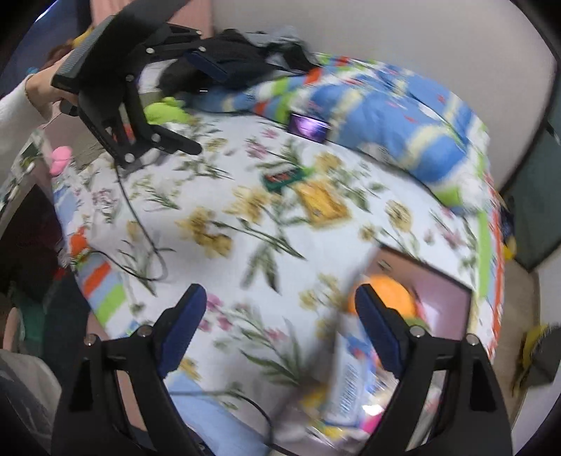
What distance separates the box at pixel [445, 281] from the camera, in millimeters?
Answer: The depth is 261 mm.
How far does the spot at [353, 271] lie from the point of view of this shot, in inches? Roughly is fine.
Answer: Its depth is about 15 in.
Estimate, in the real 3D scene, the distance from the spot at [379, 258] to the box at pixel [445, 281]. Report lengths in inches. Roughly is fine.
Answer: 5 in or so.
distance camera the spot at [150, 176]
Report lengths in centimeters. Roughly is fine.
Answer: Roughly 57 cm.
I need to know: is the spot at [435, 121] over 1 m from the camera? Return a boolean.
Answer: False
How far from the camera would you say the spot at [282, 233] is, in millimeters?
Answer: The camera is 441 mm from the spot at [282, 233].
